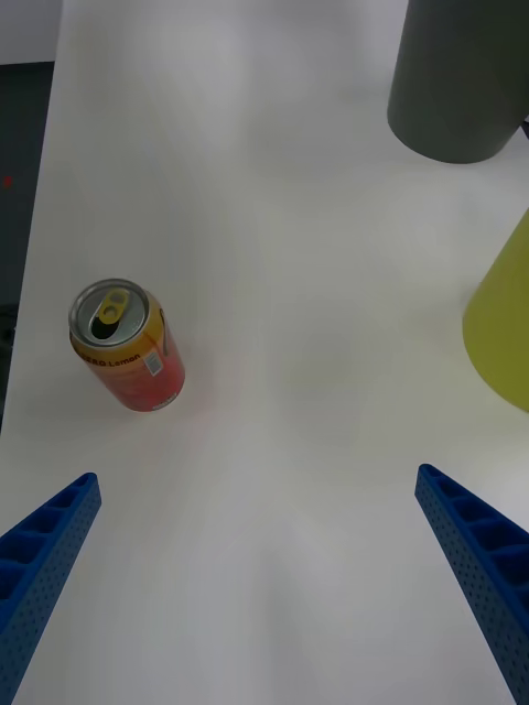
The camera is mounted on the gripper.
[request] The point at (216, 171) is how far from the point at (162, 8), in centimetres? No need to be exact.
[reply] roughly 36 cm
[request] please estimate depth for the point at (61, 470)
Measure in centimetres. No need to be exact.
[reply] roughly 36 cm
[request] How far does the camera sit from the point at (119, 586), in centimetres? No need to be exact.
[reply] roughly 32 cm
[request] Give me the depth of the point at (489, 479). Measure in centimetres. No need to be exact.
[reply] roughly 36 cm
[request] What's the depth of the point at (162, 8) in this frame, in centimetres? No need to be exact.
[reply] roughly 66 cm
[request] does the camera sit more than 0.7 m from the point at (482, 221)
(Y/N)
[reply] N
